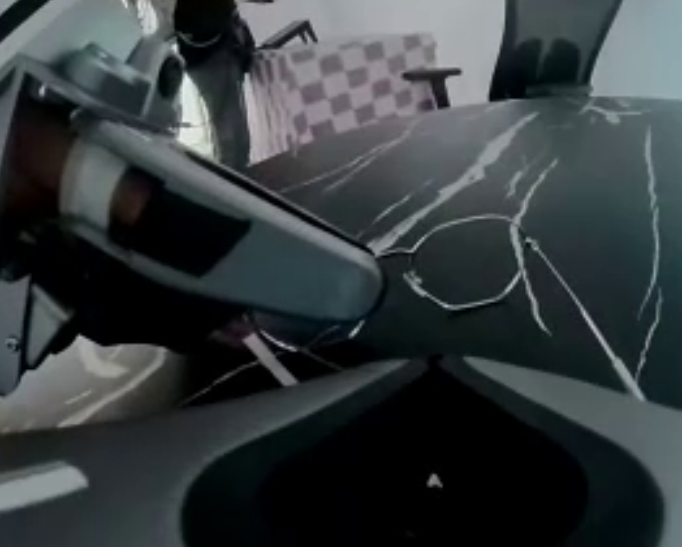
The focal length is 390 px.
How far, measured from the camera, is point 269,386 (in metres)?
0.176

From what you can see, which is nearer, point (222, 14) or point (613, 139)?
point (613, 139)

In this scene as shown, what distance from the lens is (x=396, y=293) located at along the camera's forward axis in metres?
0.208

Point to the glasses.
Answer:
[462,261]

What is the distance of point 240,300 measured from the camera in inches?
4.81

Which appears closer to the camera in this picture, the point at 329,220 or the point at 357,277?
the point at 357,277

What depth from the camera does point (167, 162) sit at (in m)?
0.112

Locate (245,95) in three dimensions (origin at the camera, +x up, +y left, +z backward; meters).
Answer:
(0.762, 0.450, -1.644)

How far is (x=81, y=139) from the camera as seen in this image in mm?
110

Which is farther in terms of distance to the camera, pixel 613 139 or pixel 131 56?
pixel 613 139

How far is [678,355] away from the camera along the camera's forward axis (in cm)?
12.6

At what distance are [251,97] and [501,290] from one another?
5.491ft

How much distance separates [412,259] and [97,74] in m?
0.176

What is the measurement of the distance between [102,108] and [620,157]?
1.172ft

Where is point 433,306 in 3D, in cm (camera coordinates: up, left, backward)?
(-1.7, -4.4, -19.2)

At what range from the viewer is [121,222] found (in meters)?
0.116

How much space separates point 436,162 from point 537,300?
199 millimetres

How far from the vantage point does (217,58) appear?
133.7 cm
